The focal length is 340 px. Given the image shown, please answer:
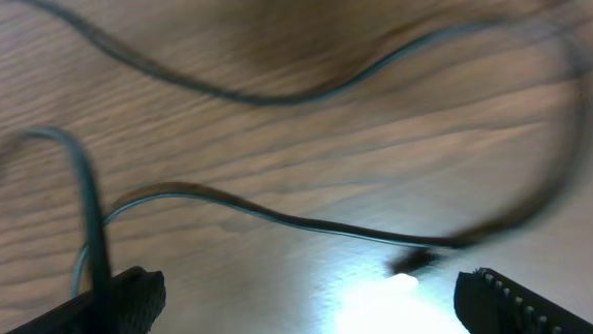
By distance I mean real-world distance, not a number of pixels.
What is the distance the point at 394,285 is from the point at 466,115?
11.5 cm

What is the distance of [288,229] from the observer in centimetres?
21.8

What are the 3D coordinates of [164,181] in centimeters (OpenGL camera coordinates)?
(-8.8, -1.0, -22.8)

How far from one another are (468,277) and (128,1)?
0.809 feet

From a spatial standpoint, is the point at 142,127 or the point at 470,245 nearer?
the point at 470,245

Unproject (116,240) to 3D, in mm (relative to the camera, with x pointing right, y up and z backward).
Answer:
(-125, -51, -237)

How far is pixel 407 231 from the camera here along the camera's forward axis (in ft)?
0.678

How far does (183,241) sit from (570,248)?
244mm

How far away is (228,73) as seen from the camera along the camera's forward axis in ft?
0.707

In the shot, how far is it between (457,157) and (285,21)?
13.4 centimetres

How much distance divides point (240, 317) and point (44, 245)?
151 millimetres

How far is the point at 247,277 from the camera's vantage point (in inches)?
8.86

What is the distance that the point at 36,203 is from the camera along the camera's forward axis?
24.4 centimetres

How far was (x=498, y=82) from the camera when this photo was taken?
19.1 centimetres

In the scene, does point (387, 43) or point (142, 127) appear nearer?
point (387, 43)

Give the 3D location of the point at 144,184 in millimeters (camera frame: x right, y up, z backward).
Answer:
(-103, -12, -231)

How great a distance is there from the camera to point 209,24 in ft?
0.705

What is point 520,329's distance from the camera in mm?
67

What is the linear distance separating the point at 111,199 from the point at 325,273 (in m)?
0.155

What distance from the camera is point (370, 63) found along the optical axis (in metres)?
0.202

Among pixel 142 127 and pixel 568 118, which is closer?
pixel 568 118
